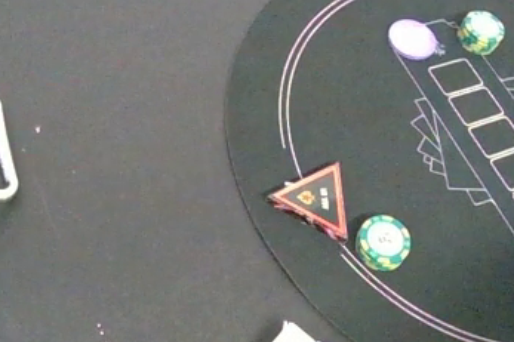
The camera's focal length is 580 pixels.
To pick up the pale chip at (x=414, y=37), how wide is it across? Report lengths in mm.
48 mm, roughly.
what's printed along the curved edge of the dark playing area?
A pair of thin pale parallel lines follows the curve.
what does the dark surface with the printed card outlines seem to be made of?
It looks like a fabric or rubber-backed mat.
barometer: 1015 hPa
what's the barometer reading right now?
The barometer reads 1015 hPa.
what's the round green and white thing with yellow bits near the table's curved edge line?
It looks like a stack of poker chips.
